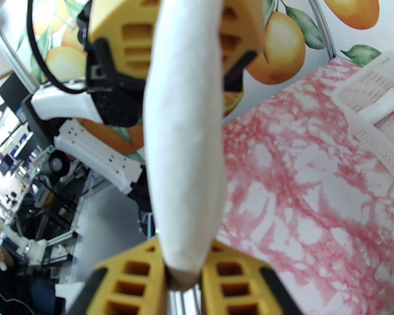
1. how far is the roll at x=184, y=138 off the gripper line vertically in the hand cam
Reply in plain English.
I'd say 6.4 cm up.
